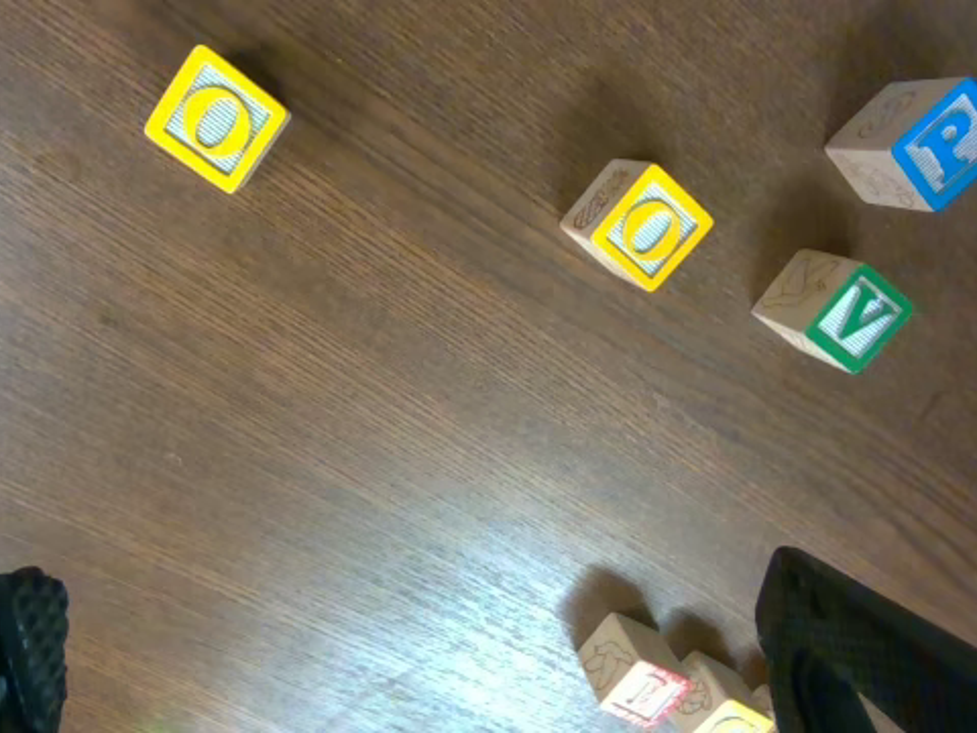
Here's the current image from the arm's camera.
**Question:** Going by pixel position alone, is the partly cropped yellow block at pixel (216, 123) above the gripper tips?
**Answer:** yes

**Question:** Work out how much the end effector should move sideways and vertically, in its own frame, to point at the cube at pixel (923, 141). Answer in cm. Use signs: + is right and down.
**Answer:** +17.0, -4.5

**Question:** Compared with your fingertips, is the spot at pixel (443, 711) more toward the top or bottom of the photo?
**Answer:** bottom

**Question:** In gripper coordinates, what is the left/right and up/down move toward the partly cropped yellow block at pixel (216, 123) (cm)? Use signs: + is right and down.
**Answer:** -5.0, -5.2

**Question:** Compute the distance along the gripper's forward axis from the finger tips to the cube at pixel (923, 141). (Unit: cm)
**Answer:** 14.9

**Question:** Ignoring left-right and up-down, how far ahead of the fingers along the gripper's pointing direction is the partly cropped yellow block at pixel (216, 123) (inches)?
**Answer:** 5.1

